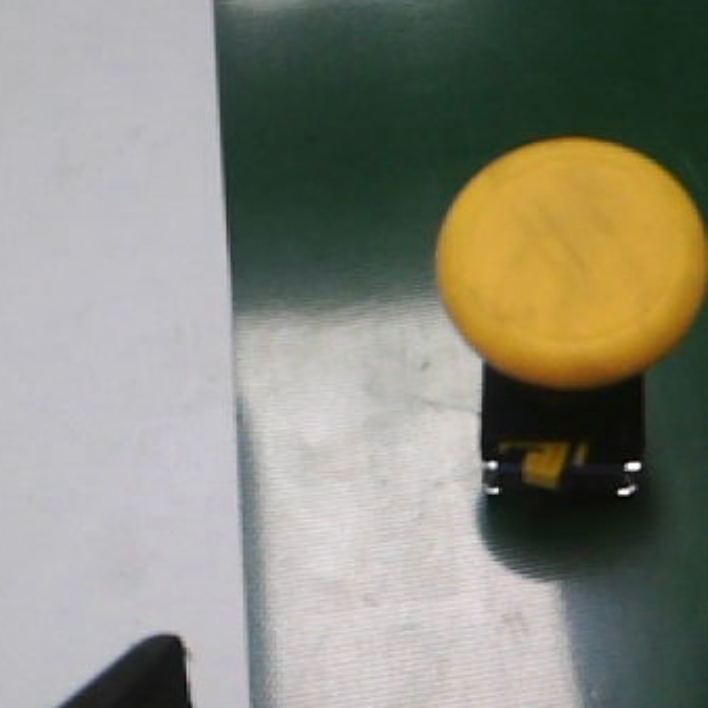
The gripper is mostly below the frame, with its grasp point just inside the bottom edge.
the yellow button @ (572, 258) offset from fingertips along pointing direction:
0.034 metres.
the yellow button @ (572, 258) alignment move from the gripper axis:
Right: 0.006 metres, up: 0.044 metres.
